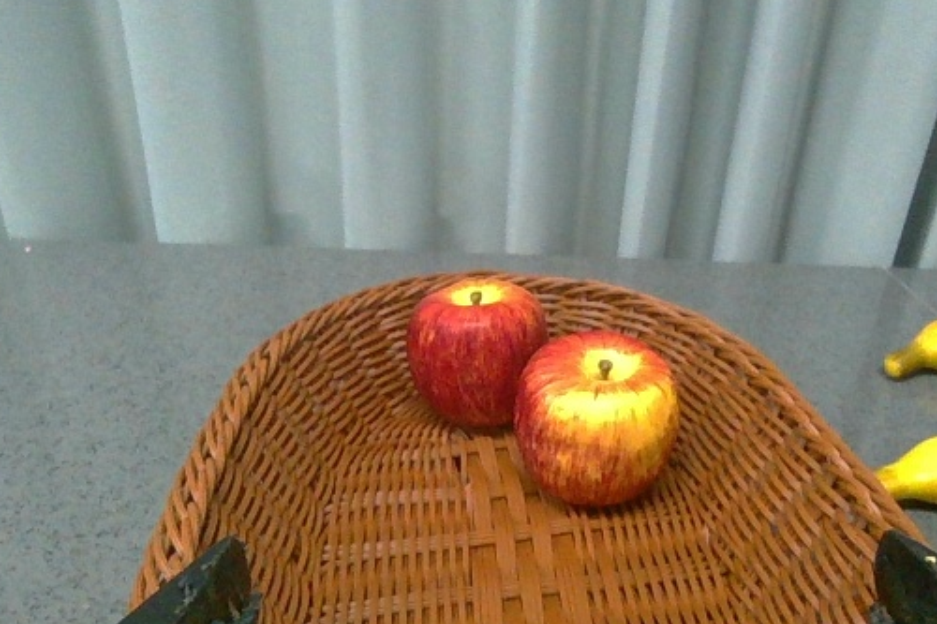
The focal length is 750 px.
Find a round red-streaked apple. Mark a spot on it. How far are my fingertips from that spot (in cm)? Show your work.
Where the fingertips would meet: pixel (547, 545), depth ≈ 10.2 cm
Round red-streaked apple: pixel (596, 400), depth ≈ 30.1 cm
Ahead = object depth - fingertip depth = 30.1 - 10.2 = 19.9 cm
Right of the fingertips ≈ 3.7 cm
Down from the fingertips ≈ -1.6 cm
Straight-line distance = √(ahead² + right² + down²) = √(19.9² + 3.7² + (-1.6)²) = 20.3 cm
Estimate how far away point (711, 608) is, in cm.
28.3
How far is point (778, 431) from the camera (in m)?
0.308
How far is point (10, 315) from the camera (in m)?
0.520
